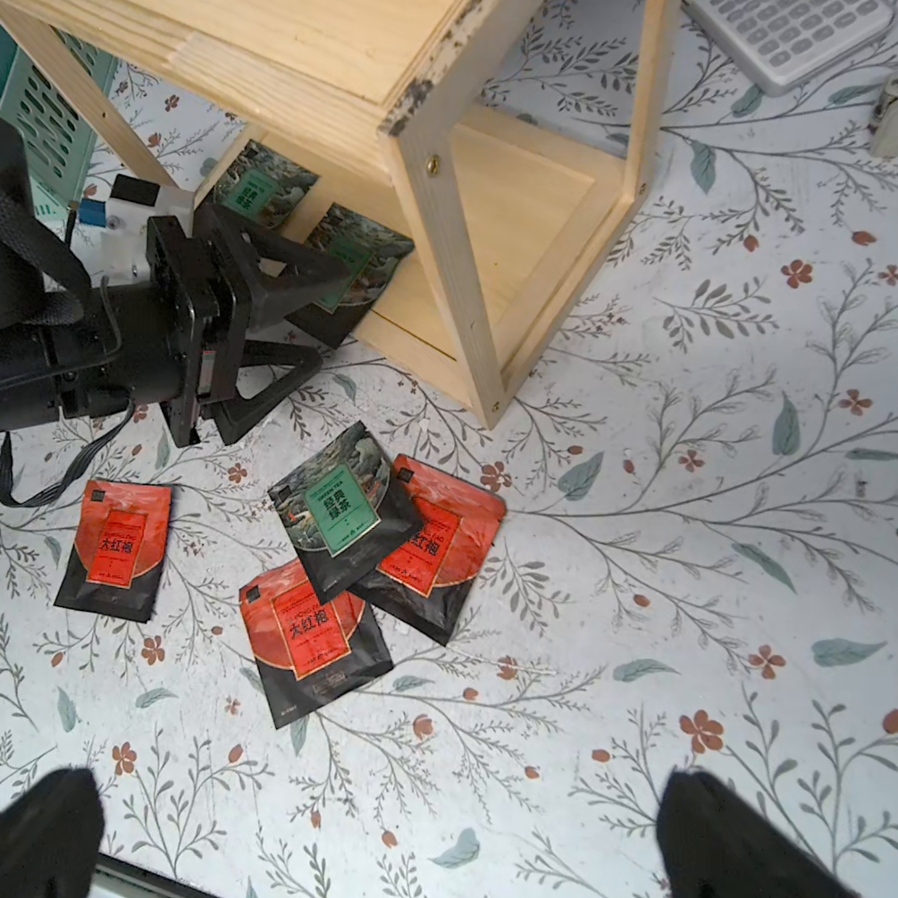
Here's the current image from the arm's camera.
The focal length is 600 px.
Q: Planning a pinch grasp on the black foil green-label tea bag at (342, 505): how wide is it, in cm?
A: Close to 7.7cm.
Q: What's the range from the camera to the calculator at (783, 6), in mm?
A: The camera is 395mm from the calculator at (783, 6).
